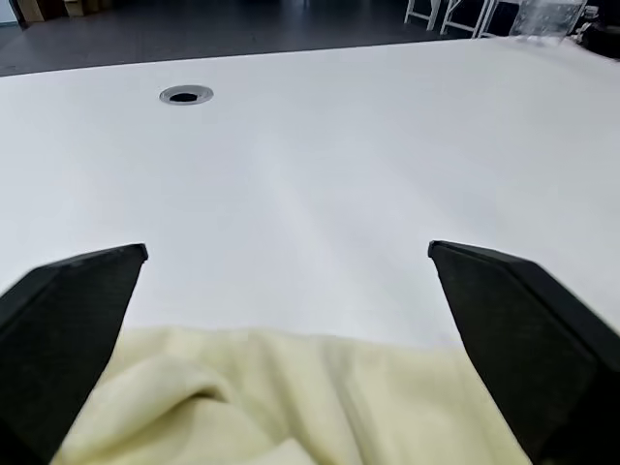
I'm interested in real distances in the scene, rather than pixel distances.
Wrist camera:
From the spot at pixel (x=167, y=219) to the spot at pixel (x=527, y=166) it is 33.0 centimetres.
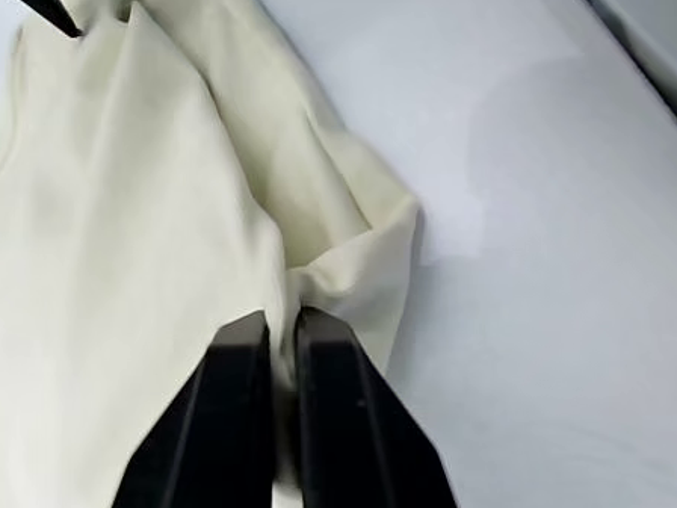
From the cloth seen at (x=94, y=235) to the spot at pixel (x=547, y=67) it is 14.1 centimetres.
